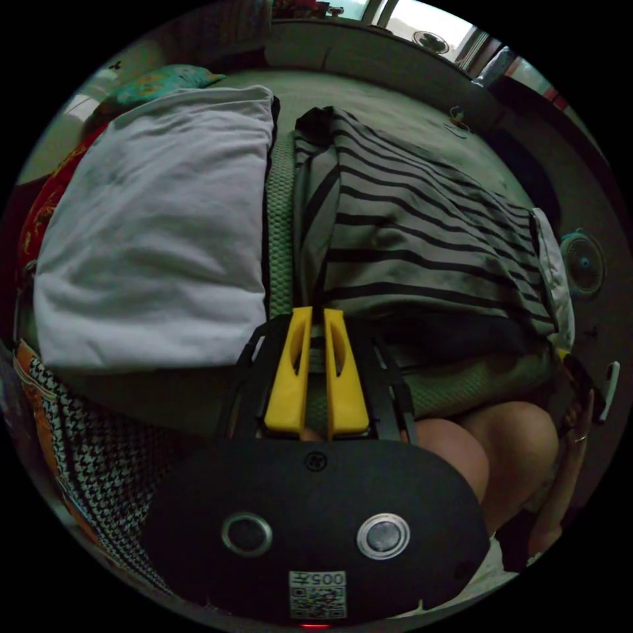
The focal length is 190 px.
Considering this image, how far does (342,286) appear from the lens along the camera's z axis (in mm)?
172

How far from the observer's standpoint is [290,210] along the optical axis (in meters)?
0.193

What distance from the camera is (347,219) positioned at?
17.0cm

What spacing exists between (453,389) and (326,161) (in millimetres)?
328

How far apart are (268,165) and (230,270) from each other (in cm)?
14.4

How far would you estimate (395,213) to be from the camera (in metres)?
0.184

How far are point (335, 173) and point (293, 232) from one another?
9.2 centimetres

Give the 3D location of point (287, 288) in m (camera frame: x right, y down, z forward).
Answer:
(-0.034, -0.034, 0.186)

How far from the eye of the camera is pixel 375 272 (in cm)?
17.2

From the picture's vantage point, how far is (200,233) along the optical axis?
121 mm

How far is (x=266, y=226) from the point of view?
179mm

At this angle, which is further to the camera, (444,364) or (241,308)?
(444,364)

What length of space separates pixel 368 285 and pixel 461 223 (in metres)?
0.216

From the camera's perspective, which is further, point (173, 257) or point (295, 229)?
point (295, 229)

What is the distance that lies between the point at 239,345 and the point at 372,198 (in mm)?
206

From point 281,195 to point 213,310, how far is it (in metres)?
0.161

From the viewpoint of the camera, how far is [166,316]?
0.118 metres

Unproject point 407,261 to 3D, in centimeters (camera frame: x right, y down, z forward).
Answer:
(9.2, -6.4, 17.7)

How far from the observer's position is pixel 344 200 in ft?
0.565

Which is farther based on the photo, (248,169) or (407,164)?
(407,164)

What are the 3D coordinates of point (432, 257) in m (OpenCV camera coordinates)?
(0.129, -0.074, 0.183)
